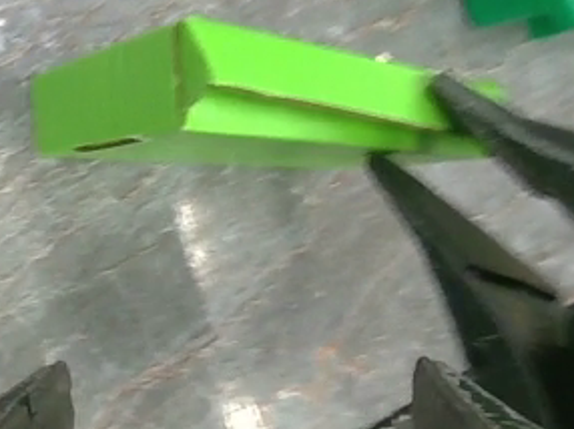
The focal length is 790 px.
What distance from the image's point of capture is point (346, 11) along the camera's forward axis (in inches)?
13.56

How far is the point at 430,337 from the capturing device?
1.192ft

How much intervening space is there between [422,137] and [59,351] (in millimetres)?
131

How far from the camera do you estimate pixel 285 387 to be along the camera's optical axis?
30.4 centimetres

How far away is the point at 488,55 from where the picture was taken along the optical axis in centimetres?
41.1

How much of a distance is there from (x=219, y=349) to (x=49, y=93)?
0.109 meters

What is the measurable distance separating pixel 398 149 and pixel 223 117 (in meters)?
0.067

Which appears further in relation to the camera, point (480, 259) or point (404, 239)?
point (404, 239)

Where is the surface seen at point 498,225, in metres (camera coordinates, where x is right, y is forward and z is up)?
(0.107, 0.406, -0.006)

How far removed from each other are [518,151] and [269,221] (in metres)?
0.118

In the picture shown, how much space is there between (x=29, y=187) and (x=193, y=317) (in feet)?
0.244

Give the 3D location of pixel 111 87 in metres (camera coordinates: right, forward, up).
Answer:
(-0.046, 0.208, 0.033)

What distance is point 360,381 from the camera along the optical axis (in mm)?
331

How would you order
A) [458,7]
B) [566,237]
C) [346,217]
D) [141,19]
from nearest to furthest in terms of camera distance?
[141,19]
[346,217]
[458,7]
[566,237]

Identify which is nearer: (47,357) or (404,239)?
(47,357)

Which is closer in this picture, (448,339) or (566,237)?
(448,339)

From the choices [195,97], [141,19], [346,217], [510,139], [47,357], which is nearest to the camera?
[195,97]

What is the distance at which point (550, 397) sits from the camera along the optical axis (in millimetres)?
181

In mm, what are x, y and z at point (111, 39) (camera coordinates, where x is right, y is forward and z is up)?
(-59, 267, 58)

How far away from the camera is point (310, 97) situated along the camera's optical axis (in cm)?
20.0

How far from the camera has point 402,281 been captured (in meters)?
0.354

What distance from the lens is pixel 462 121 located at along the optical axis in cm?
22.9

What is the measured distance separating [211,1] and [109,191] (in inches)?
3.36
